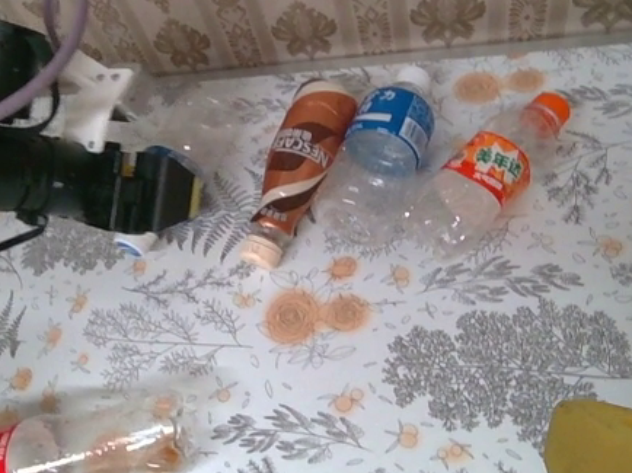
Should the operator aim the camera further left or right to frame the orange-capped bottle at (487, 165) in the middle?
[a] left
[b] right
Answer: b
If I nudge the white-capped bottle at (383, 150) closer to the orange-capped bottle at (487, 165), which way does it travel in the photo, left or right?
[a] left
[b] right
Answer: b
